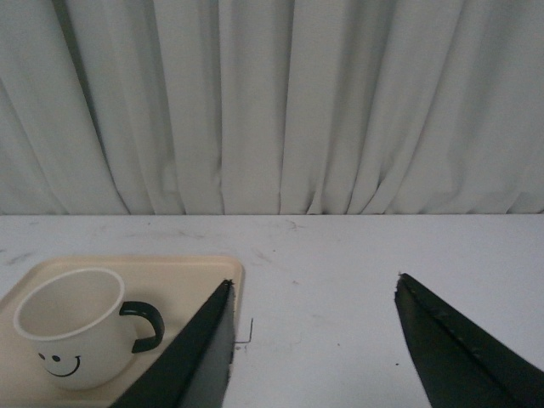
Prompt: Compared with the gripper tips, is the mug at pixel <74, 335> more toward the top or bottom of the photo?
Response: The mug at pixel <74, 335> is closer to the bottom edge than the gripper tips.

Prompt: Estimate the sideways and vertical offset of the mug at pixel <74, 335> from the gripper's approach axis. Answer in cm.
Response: Aligning the claw with the mug at pixel <74, 335> in gripper coordinates takes 18.0 cm left and 17.1 cm down.

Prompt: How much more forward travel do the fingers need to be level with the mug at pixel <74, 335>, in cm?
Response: 12.0 cm or so.

